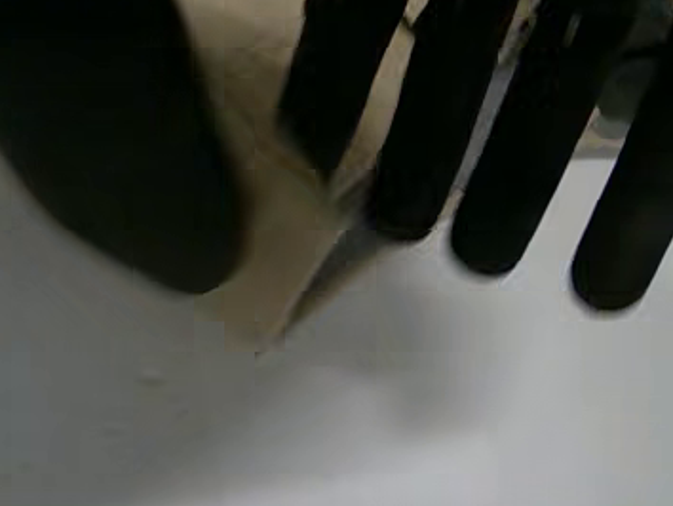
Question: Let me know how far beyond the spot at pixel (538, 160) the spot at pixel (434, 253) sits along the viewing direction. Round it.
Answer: 8 centimetres

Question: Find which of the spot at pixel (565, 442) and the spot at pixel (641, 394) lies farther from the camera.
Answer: the spot at pixel (641, 394)

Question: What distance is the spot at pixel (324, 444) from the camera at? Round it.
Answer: 15 centimetres

